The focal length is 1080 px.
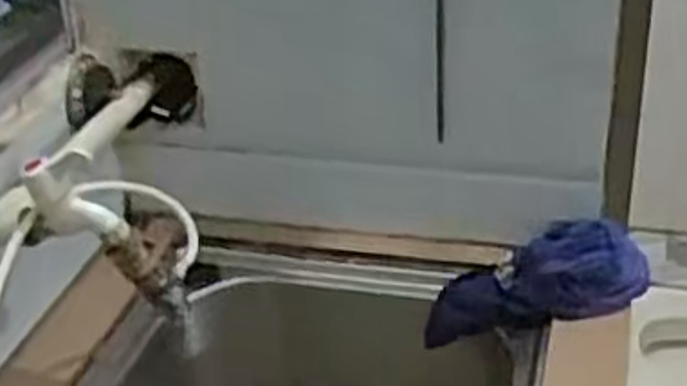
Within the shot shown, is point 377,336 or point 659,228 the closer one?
point 377,336

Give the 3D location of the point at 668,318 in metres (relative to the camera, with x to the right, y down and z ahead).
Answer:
(0.664, 0.256, 2.199)

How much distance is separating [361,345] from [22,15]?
0.432m

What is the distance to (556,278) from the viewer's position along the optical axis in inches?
36.25

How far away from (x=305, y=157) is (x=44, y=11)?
27.1cm

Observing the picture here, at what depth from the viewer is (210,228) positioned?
1.084 m

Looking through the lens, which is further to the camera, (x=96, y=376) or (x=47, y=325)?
(x=96, y=376)

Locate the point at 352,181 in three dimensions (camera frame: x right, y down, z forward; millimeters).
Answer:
(9, -11, 1028)

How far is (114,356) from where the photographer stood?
37.90 inches

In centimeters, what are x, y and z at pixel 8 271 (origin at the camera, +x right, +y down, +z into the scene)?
(-24.9, 5.8, 80.5)

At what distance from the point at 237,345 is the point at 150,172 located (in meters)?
0.189

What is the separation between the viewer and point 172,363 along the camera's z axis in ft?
3.303

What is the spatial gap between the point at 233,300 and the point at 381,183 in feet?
0.582

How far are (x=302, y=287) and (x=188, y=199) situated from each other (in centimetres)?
16.0

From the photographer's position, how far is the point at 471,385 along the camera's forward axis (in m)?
1.002

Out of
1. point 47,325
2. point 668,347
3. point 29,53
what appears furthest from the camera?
point 668,347

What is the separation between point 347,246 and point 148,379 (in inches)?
8.71

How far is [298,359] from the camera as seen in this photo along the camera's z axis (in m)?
1.021

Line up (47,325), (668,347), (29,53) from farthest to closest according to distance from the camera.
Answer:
(668,347)
(29,53)
(47,325)

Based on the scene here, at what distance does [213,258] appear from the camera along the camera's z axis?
3.367 ft

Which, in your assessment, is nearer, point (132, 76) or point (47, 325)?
point (47, 325)

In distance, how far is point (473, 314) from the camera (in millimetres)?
965

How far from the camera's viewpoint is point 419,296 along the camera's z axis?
3.200 feet
